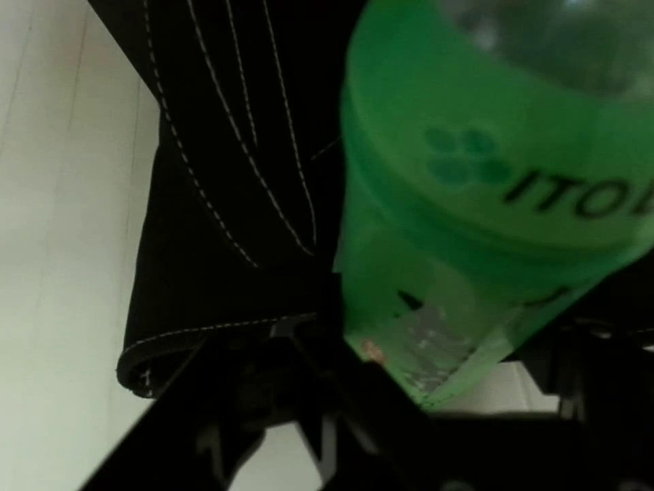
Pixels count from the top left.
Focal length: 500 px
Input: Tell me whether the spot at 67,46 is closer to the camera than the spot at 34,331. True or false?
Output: false
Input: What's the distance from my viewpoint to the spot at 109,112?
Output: 57.3cm
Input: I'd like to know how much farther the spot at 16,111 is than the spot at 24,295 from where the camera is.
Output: 10.7cm
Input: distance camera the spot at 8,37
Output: 65.7cm
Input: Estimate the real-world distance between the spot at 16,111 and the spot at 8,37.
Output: 13.8cm
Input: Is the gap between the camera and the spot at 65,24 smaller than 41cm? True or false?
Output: false
